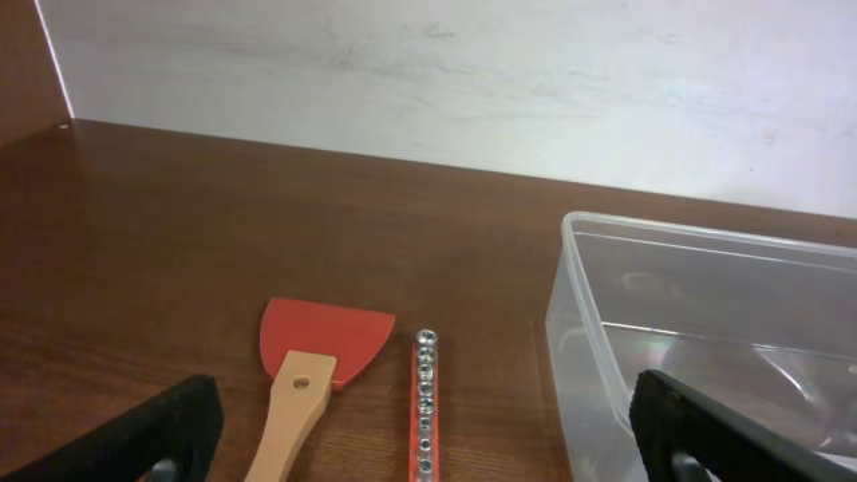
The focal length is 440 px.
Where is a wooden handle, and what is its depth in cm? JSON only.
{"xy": [301, 382], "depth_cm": 27.5}
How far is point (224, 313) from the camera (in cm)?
33.6
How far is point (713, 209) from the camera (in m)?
0.60
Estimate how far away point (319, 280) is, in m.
0.38
